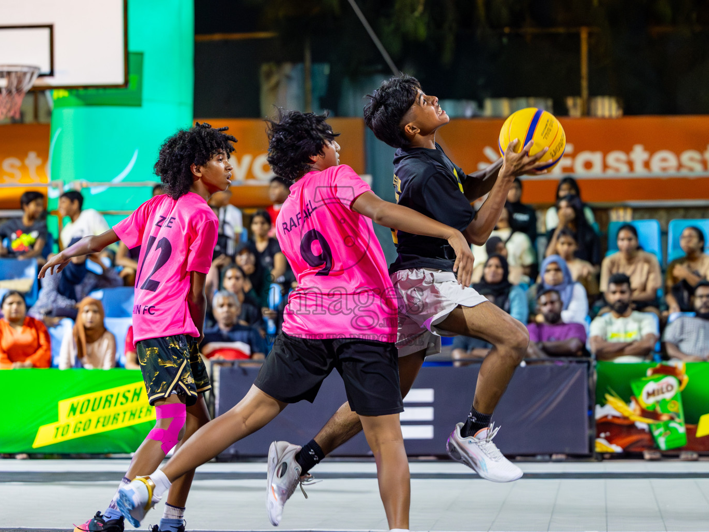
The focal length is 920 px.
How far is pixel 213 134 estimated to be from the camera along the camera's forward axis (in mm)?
5140

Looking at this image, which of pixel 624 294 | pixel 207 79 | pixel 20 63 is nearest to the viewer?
pixel 624 294

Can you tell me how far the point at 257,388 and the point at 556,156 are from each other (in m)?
1.92

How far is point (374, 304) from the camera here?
14.4 ft

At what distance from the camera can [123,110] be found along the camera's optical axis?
15.6 m

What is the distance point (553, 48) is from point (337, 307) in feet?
44.2

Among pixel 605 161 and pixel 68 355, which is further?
pixel 605 161

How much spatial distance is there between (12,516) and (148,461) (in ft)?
5.96

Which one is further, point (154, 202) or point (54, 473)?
point (54, 473)

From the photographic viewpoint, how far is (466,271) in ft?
13.7

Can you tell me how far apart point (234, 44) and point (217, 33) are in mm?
391

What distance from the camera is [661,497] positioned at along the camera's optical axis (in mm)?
7012

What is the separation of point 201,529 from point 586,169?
11.6m

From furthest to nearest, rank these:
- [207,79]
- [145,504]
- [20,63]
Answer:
[207,79] > [20,63] > [145,504]

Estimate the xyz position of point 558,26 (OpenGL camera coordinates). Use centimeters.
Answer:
(368, 432, -1659)

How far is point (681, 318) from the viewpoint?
1072 centimetres

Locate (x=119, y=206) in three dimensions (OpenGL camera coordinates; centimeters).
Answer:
(-386, 98, -1503)

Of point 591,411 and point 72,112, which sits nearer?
point 591,411

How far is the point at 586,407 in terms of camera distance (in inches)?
375

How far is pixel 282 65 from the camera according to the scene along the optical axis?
17.2 m

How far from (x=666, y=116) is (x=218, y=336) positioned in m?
9.09

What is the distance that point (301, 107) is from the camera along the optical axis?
55.3 feet

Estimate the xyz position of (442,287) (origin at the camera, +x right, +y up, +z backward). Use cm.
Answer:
(44, -11, -461)
